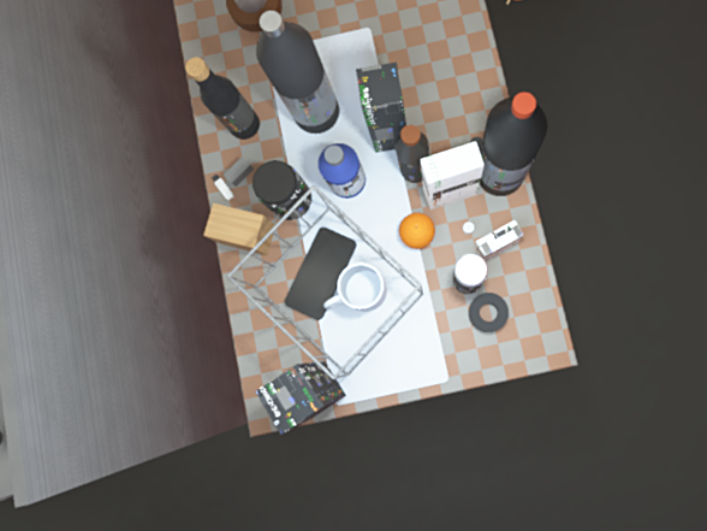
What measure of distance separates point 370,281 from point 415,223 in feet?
0.444

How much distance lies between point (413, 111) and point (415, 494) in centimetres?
123.4

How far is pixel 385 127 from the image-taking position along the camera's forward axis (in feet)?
3.277

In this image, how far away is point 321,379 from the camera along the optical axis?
37.36 inches

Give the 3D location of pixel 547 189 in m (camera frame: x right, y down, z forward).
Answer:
(0.634, -0.248, 1.924)

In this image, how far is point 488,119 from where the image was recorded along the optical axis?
2.808 feet

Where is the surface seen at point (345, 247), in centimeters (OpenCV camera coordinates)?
(-1.3, -3.2, 109.1)

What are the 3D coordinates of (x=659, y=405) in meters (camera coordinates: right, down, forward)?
(0.945, 0.431, 1.781)

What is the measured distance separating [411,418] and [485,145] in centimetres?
118.3

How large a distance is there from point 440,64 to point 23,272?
2.605ft

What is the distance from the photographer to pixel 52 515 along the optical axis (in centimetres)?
199.9

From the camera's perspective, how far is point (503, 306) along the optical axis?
102.9cm

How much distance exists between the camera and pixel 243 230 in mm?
1049

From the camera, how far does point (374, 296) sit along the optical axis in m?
1.075

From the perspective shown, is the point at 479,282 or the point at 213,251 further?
the point at 213,251

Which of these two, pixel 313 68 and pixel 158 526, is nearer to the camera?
pixel 313 68

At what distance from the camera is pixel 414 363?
1.053 m

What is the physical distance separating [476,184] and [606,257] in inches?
41.39

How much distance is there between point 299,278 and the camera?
109.5cm

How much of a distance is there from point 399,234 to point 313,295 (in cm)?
19.0
